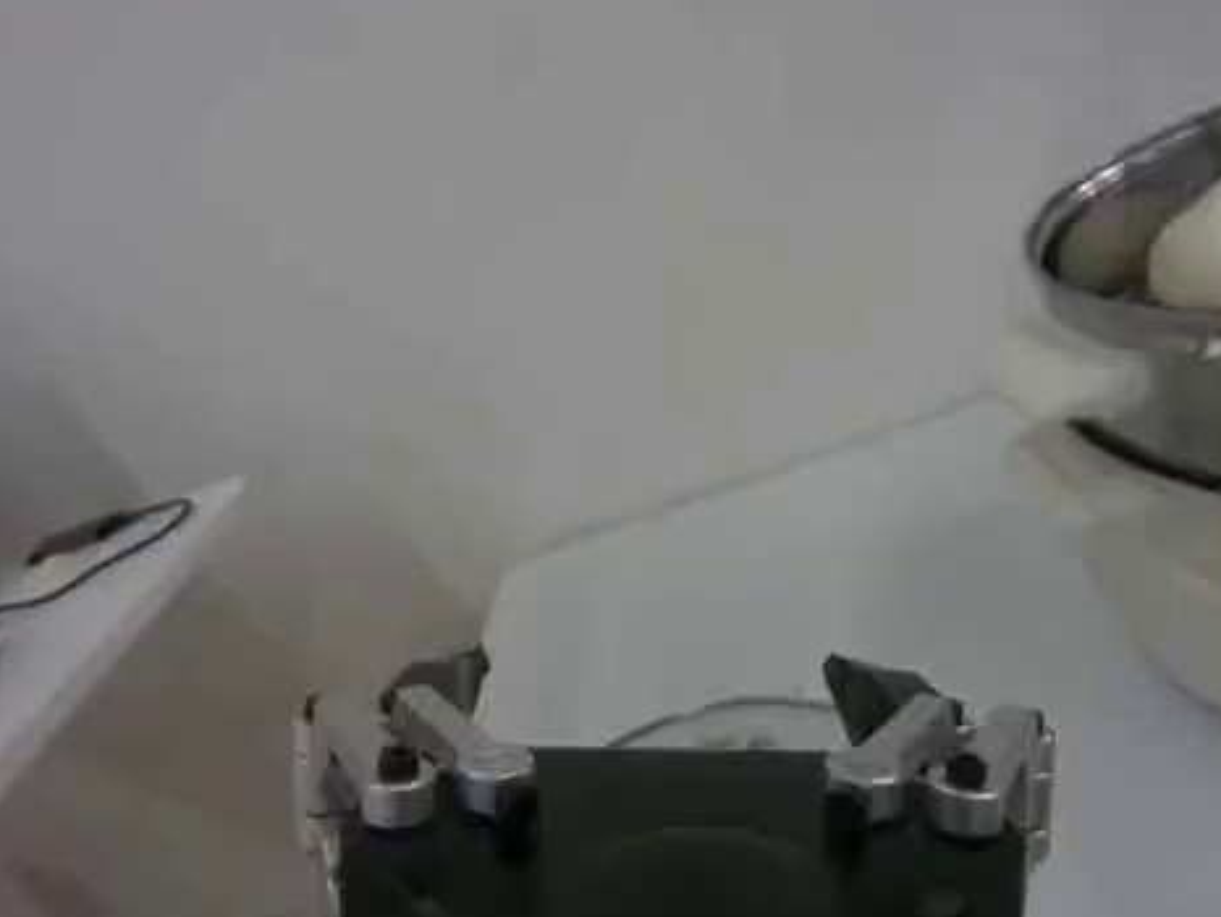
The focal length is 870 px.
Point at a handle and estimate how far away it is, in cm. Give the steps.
Position in the image: (1067, 378)
Edges: (997, 349), (1130, 405)
Size in the image = √((1130 − 997)² + (405 − 349)²) = 144 px
Physical size ≈ 6.1 cm
Distance from the camera = focal length × physical size / size in the image = 870 × 6.1 / 144 = 36.9 cm
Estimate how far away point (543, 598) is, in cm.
76.1
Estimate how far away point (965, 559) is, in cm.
58.1
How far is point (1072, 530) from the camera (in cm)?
37.5
